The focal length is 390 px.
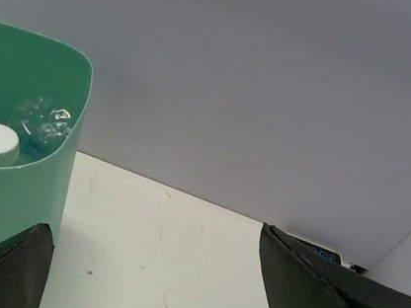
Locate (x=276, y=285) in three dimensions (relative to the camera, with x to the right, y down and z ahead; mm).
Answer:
(23, 43, 125)

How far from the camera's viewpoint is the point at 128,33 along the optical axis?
1.761 ft

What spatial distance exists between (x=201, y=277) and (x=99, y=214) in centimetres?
18.0

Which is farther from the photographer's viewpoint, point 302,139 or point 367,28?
point 302,139

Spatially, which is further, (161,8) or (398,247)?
(398,247)

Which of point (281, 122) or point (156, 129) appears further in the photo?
point (156, 129)

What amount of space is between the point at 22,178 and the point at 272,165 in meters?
0.42

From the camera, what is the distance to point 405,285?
0.60 meters

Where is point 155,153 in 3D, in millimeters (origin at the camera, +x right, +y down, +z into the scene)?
(-83, 0, 640)

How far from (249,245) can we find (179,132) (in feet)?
0.71

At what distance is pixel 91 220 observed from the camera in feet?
1.84

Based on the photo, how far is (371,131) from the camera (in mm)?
560

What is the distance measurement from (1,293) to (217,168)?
0.55 metres

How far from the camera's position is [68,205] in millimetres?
567

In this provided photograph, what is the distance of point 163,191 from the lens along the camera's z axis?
661mm

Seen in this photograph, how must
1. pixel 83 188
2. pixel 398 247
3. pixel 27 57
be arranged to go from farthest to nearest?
pixel 398 247 → pixel 83 188 → pixel 27 57

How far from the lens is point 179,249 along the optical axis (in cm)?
57.7

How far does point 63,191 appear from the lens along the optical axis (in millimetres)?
354

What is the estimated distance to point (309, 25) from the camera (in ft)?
1.63

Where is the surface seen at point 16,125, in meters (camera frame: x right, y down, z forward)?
(-0.181, -0.027, 0.360)

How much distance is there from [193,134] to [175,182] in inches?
4.13

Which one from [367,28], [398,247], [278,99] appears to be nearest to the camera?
[367,28]

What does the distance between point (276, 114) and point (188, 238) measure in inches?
8.95
